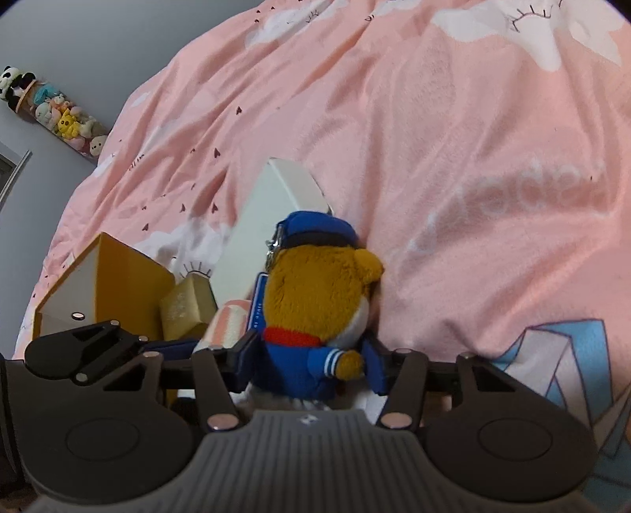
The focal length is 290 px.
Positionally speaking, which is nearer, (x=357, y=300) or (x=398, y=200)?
(x=357, y=300)

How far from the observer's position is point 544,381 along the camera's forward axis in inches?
2.50

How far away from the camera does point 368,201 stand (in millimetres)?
166

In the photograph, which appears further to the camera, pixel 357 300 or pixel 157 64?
pixel 157 64

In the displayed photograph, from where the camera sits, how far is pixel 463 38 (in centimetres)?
13.0

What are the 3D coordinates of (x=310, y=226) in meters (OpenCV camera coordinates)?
(0.000, -0.018, 0.132)

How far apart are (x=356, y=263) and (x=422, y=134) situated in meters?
0.087

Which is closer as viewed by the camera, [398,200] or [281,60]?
[398,200]

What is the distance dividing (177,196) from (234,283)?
0.232 meters

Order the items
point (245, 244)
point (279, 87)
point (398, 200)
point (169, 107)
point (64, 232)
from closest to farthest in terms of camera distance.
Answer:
point (398, 200)
point (245, 244)
point (279, 87)
point (169, 107)
point (64, 232)

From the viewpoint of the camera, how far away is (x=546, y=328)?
0.073 meters

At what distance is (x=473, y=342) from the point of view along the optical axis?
0.092 m

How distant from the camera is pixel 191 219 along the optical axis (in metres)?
0.324

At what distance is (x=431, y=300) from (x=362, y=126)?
0.140 meters

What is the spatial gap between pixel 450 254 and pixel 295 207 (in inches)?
4.10

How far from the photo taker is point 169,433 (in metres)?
0.049

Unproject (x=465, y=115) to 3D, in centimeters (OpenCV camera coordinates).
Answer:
(8.0, -7.8, 12.1)

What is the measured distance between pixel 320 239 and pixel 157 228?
32.8 centimetres

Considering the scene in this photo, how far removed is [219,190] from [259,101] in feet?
0.483

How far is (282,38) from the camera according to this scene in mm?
421

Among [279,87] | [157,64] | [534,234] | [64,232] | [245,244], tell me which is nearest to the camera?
[534,234]

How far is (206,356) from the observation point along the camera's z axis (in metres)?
0.089

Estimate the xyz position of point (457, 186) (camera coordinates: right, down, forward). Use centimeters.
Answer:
(6.1, -3.4, 10.8)
